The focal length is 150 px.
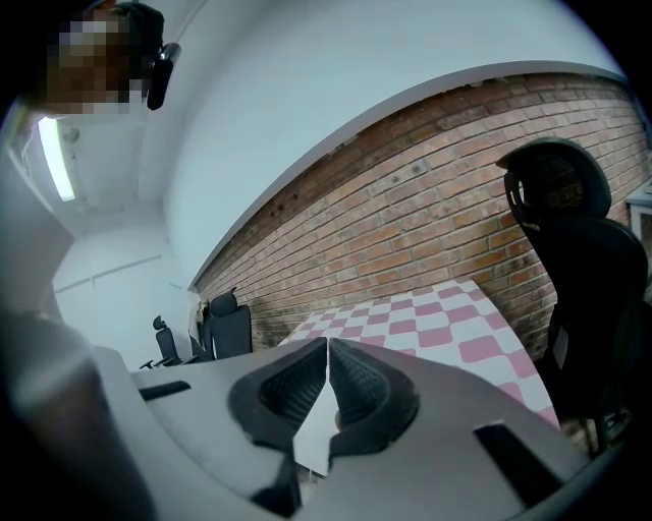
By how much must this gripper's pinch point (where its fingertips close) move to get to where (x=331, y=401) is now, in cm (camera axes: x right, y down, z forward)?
(1.6, 24.7, 15.1)

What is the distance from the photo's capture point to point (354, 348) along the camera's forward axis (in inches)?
3.28

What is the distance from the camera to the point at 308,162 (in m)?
0.58

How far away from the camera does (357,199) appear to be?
0.61 meters

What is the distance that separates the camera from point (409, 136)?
0.45 meters

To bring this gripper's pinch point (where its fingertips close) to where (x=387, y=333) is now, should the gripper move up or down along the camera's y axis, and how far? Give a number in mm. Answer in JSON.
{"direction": "down", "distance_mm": 170}

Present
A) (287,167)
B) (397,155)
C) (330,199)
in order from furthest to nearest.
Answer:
(330,199), (287,167), (397,155)

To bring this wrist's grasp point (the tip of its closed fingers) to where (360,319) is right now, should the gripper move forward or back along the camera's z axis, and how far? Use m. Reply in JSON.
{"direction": "forward", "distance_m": 0.474}

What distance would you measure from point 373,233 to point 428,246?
0.730ft

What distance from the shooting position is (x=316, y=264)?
78.5 centimetres

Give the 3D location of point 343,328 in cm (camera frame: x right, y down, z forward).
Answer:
(6.4, 26.6, 56.6)

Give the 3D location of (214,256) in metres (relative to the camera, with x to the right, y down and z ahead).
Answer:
(-1.038, -0.025, 1.233)

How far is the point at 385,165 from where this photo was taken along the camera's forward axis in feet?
1.70

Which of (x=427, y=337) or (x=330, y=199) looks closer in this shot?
(x=427, y=337)

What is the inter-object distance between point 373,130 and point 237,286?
4.775 ft

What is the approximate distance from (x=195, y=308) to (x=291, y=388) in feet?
6.27

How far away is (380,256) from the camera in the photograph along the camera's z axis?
0.62m

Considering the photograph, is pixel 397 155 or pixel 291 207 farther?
pixel 291 207

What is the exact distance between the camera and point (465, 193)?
16.28 inches

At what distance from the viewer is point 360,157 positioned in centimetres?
55.2

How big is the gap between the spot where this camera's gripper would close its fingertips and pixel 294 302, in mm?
885

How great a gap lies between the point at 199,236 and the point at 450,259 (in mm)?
1789

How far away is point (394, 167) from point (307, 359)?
2.133ft

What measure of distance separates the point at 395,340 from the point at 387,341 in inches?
0.94

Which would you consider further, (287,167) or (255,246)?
(255,246)

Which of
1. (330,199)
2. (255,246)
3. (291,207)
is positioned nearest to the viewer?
(330,199)

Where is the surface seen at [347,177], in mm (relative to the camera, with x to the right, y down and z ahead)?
(87, -346, 600)
